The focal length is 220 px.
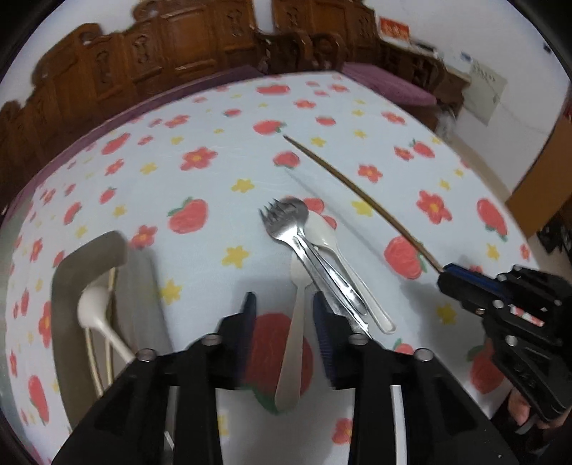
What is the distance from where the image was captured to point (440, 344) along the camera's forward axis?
0.15 metres

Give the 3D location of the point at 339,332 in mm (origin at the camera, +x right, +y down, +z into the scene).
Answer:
(23, 38, 86)

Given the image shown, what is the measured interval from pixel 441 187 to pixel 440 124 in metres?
1.42

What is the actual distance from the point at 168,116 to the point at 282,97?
0.827 ft

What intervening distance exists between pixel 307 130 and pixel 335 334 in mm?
318

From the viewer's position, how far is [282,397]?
0.14 m

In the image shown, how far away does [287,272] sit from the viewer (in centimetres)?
19.7

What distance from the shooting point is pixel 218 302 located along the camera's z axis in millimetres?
182

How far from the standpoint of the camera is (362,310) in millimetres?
177

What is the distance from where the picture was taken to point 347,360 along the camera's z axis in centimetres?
7.2

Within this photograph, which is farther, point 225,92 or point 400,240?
point 225,92

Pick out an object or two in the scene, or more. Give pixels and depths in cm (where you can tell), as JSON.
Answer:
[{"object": "metal tray", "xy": [63, 272]}, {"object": "white plastic spoon", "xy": [293, 343], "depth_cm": 16.3}, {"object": "white ladle-like spoon", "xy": [95, 311]}, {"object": "steel fork", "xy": [286, 229], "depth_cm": 20.3}]

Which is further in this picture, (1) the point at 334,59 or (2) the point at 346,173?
(1) the point at 334,59

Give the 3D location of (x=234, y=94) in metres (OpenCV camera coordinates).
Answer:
(-0.117, -0.342, 0.412)

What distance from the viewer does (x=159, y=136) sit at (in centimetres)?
33.0

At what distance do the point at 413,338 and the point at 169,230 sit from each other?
0.27 metres

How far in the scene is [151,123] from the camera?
1.204 feet

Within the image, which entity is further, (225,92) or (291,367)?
(225,92)
